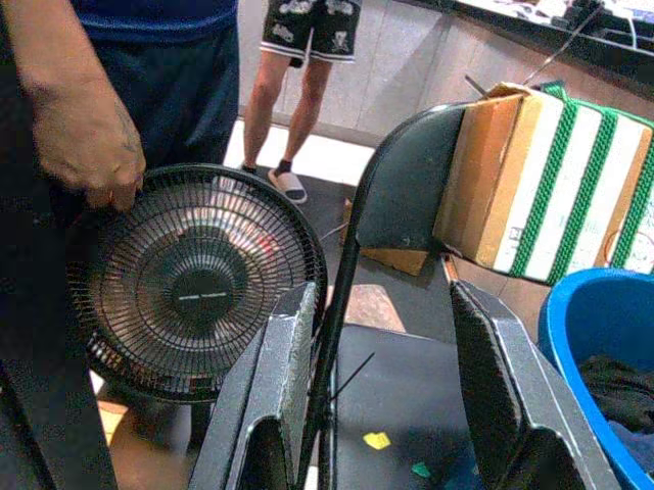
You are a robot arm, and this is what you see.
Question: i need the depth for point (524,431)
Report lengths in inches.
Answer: Around 2.6 in

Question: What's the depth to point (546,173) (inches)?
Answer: Around 14.9 in

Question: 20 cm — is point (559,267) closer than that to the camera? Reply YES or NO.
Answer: NO

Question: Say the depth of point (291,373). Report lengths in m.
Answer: Around 0.075 m

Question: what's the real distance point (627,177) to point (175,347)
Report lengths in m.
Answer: Around 0.564 m

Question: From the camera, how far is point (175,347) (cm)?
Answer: Around 55.9 cm

